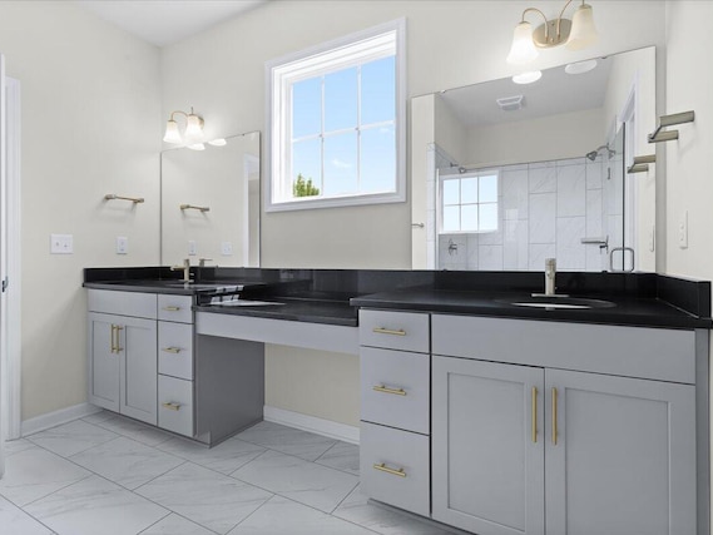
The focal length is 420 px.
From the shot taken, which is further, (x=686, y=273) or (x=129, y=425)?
(x=129, y=425)

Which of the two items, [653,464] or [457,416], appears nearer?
[653,464]

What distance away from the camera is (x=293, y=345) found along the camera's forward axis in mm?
1860

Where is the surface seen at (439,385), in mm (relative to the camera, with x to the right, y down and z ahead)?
(283, 402, 1438)

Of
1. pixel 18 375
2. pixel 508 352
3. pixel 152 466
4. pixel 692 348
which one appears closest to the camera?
pixel 692 348

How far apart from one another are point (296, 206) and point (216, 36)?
1.38 metres

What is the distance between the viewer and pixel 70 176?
2.69 m

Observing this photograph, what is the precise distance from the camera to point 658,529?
114 cm

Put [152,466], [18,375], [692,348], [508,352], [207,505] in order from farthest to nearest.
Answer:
[18,375], [152,466], [207,505], [508,352], [692,348]

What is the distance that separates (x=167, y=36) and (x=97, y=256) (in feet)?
5.34

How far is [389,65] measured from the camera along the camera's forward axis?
2331 mm

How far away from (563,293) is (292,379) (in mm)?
1586

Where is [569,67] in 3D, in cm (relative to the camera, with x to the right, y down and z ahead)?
(91, -85, 178)

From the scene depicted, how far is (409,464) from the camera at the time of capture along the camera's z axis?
1510 mm

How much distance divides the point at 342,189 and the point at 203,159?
1.12 meters

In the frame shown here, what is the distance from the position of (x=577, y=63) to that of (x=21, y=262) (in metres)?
3.04

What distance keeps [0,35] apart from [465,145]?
2595mm

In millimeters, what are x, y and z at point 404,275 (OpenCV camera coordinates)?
(246, 38, 2167)

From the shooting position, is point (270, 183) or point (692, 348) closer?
point (692, 348)

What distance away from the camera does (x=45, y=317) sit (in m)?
2.57

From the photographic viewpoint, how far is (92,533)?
155cm

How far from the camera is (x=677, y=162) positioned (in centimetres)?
144

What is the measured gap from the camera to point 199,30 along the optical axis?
295 cm
